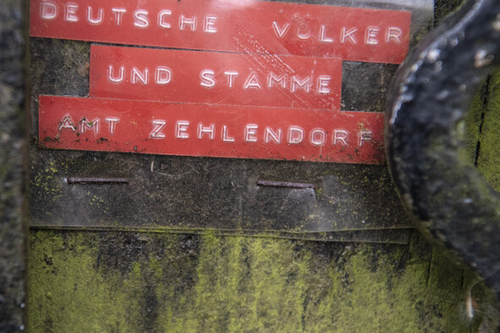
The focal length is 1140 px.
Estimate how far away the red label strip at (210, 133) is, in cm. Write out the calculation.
Edges: (39, 122), (383, 139)
True size ≈ 6.1 cm
Size in pixels = sqrt((383 - 39)^2 + (139 - 122)^2) = 344 px
Distance = focal length * true size / size in pixels = 1140 * 6.1 / 344 = 20.2 cm
